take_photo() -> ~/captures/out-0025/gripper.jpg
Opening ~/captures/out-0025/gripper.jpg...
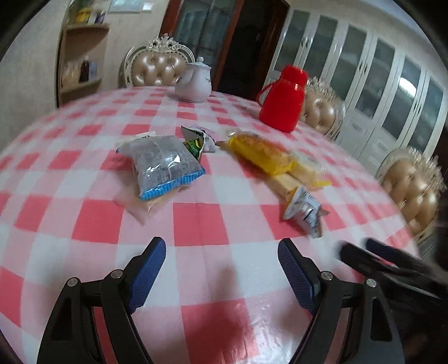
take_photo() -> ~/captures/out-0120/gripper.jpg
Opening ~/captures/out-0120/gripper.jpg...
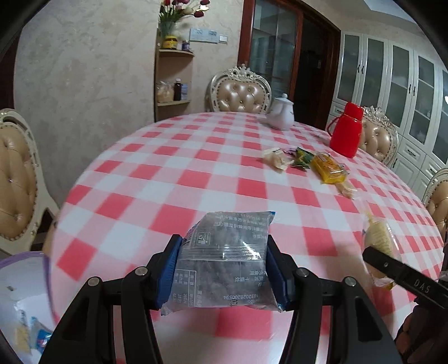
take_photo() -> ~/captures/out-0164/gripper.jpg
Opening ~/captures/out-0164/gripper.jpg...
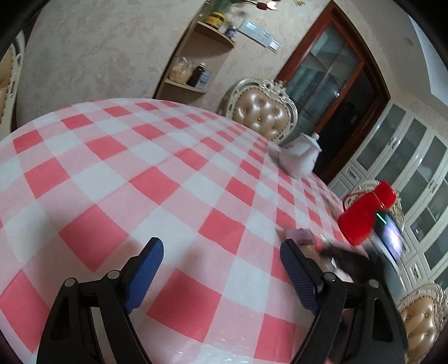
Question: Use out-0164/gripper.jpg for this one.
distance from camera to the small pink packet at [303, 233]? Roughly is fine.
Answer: 10 inches.

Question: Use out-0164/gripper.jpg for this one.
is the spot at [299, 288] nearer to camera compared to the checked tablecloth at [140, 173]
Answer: Yes.

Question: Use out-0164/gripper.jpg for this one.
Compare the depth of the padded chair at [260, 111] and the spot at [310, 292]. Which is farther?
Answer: The padded chair at [260, 111] is further away.

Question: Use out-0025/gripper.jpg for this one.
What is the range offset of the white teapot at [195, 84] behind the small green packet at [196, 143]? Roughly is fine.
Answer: By about 8 inches.

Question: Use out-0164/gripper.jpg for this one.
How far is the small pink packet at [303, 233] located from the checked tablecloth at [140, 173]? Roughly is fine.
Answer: It comes to 10 inches.

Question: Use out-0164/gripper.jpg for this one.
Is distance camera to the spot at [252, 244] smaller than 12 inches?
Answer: Yes.

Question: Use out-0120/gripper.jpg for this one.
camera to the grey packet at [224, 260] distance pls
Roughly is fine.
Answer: Depth: 4 inches.

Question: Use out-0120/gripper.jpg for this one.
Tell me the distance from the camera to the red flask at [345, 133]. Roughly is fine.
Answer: I'd estimate 20 inches.

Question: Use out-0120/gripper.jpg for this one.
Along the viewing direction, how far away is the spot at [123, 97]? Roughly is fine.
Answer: Depth: 27 inches.

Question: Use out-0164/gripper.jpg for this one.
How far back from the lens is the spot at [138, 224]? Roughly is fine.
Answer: I'd say 6 inches.

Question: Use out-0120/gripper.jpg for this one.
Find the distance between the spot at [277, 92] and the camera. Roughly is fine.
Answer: Roughly 60 inches from the viewpoint.

